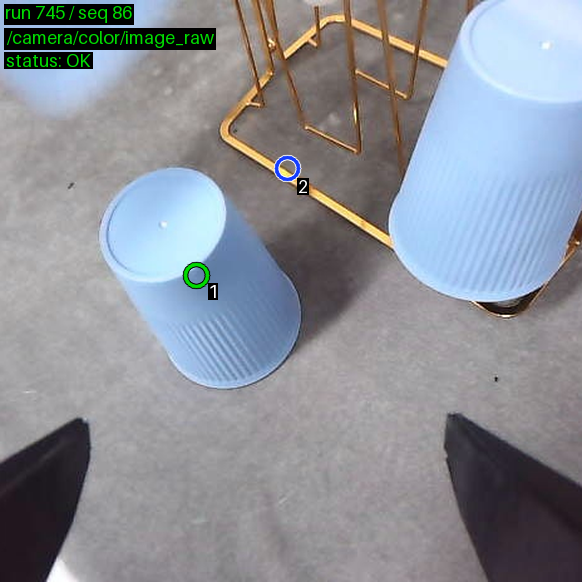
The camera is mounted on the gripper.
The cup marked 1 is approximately 65 mm in width.
